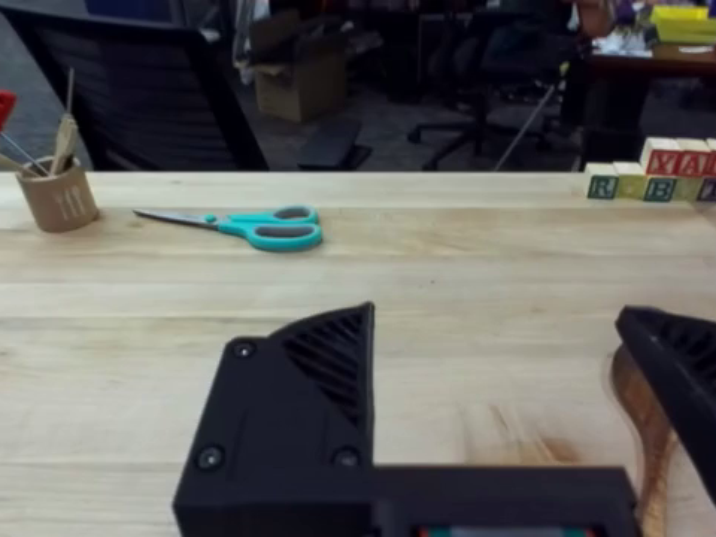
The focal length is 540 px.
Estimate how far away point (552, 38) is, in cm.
222.2
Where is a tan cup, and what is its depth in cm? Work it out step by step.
Pixel: (60, 200)
Edge pixels: (51, 176), (69, 230)
Apparent size = sqrt((69 - 51)^2 + (230 - 176)^2) = 57 px
True size ≈ 5.6 cm
Depth = focal length * true size / apparent size = 540 * 5.6 / 57 = 53.1 cm
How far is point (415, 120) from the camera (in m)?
3.08
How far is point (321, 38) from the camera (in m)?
2.97
